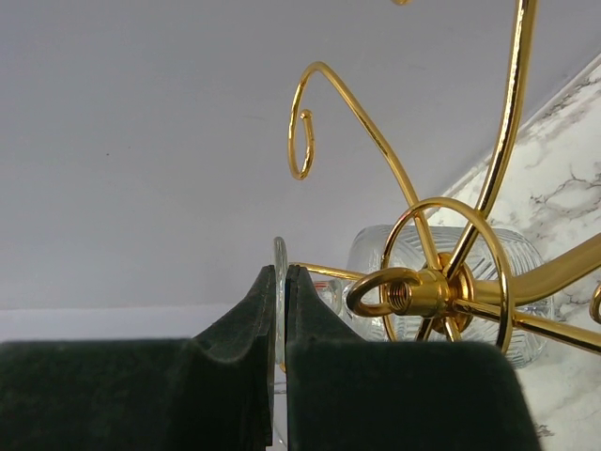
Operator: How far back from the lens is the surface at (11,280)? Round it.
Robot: Maybe 73 centimetres.
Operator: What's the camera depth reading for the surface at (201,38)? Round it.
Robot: 34 centimetres or so.
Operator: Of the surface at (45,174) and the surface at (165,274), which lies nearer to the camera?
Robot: Should be the surface at (45,174).
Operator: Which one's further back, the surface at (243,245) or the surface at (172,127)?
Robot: I think the surface at (243,245).
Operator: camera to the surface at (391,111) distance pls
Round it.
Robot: 44 centimetres from the camera.
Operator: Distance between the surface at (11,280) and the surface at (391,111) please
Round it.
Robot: Roughly 78 centimetres in a straight line.
